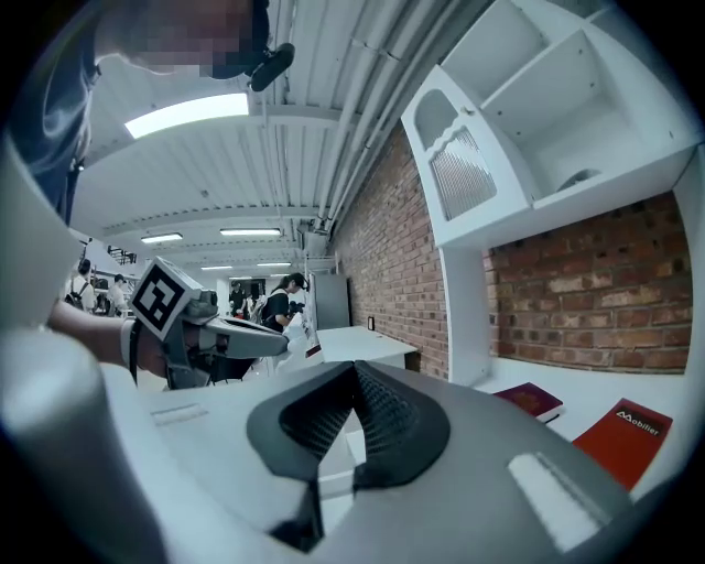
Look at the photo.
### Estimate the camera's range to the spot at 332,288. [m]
2.353

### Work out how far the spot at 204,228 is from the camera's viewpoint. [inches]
112.0

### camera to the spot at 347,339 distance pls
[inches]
55.9

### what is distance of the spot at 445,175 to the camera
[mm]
421

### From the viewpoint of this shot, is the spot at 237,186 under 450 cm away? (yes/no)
Yes.

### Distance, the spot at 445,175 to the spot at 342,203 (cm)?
191.7

